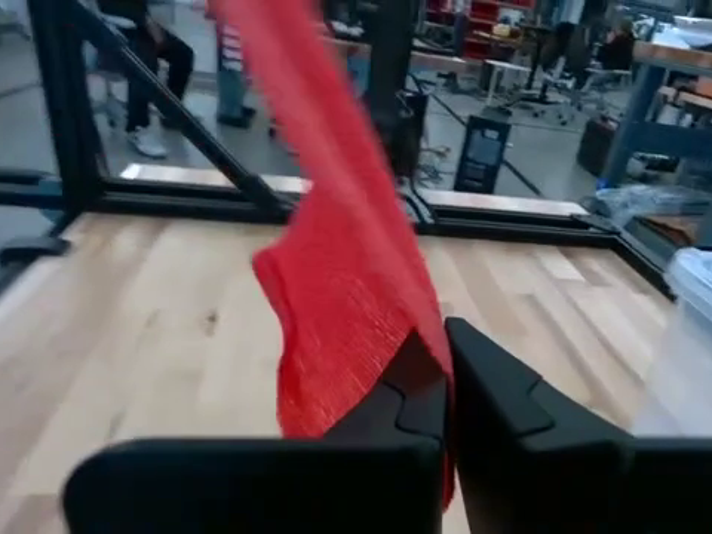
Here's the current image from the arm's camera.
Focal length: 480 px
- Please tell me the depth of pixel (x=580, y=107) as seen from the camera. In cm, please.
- about 463.3cm
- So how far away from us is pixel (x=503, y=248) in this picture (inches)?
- about 25.7in
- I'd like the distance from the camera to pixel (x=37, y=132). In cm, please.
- about 272.7cm
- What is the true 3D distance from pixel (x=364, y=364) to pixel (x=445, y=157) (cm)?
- about 332.1cm
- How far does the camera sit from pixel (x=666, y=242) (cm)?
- about 155.1cm
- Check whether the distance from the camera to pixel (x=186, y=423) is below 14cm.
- nope
